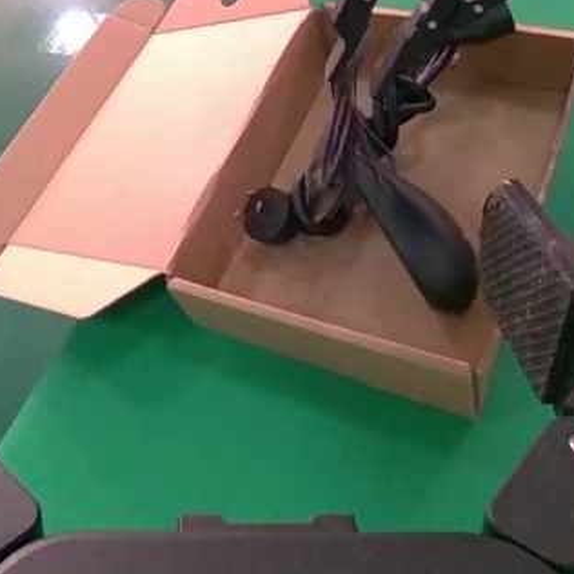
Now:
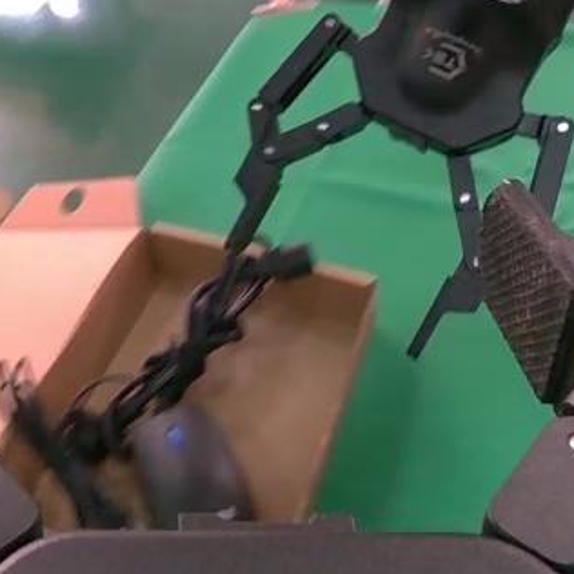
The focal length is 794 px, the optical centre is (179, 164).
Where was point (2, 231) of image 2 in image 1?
[160, 34]
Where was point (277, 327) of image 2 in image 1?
[469, 98]
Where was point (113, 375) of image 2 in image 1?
[296, 157]
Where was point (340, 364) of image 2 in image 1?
[546, 128]
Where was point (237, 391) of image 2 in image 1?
[429, 162]
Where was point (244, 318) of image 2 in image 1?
[433, 90]
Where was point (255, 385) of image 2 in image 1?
[451, 156]
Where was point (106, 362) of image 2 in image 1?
[286, 146]
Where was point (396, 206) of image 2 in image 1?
out of view
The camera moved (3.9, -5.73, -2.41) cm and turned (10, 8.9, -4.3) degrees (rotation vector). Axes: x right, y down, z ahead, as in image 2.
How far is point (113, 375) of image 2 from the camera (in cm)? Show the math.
In image 1: (296, 157)
Lens distortion: small
With the camera's turn undone = (296, 157) rotated by (-10, -8.9, 4.3) degrees = (167, 301)
Disparity in y = 301 - 375 = -74 px
Pixels from centre = 301 - 164 = 137 px
Depth = (focal length * move down - pixels from centre * move ahead) / disparity = (794 * (-5.73) - 137 * (-2.41)) / (-74) = (-4549.62 - (-330.17)) / (-74) = -4219.45 / (-74) = 57.0 cm
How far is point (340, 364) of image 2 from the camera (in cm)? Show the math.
In image 1: (546, 128)
Lens distortion: small
With the camera's turn undone = (546, 128) rotated by (-10, -8.9, 4.3) degrees = (404, 287)
Disparity in y = 287 - 364 = -77 px
Pixels from centre = 287 - 164 = 123 px
Depth = (focal length * move down - pixels from centre * move ahead) / disparity = (794 * (-5.73) - 123 * (-2.41)) / (-77) = (-4549.62 - (-296.43)) / (-77) = -4253.19 / (-77) = 55.2 cm
